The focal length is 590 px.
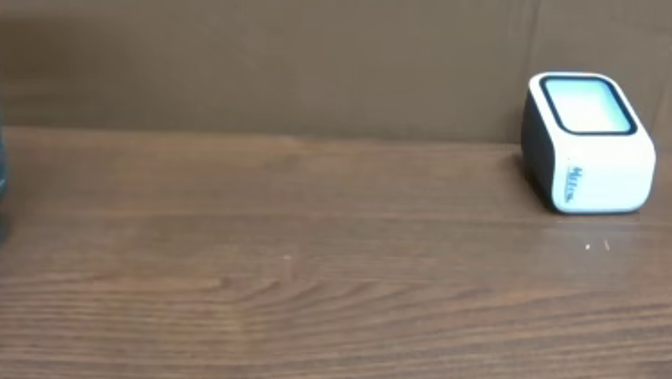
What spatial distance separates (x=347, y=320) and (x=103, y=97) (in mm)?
439

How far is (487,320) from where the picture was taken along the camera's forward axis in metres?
0.373

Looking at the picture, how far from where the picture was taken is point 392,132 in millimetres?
650

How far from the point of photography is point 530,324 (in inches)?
14.60

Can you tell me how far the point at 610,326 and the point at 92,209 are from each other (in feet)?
1.352

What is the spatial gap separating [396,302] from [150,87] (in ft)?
1.339

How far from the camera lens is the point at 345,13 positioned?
60.0 centimetres

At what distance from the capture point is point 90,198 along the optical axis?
0.518 metres

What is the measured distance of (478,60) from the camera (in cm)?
60.5

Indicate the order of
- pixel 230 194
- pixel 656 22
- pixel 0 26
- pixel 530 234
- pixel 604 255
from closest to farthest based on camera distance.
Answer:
1. pixel 604 255
2. pixel 530 234
3. pixel 230 194
4. pixel 656 22
5. pixel 0 26

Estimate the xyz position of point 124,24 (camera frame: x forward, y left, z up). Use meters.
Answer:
(0.634, 0.218, 0.171)

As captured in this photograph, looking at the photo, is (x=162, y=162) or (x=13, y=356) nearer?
(x=13, y=356)

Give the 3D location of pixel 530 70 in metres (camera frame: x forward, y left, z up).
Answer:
(0.603, -0.205, 0.124)

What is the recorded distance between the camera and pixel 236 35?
623 millimetres

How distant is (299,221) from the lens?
19.12 inches

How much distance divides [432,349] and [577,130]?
0.254 meters

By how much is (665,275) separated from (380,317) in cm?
22.3

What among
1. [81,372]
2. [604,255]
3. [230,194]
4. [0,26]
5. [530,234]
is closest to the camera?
[81,372]

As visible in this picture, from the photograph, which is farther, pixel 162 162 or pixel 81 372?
pixel 162 162

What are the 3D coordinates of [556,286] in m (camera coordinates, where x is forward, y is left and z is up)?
(0.406, -0.159, -0.070)

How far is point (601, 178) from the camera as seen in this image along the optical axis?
47.9cm

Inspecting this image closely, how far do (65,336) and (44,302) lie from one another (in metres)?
0.043

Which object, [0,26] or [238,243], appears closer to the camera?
[238,243]
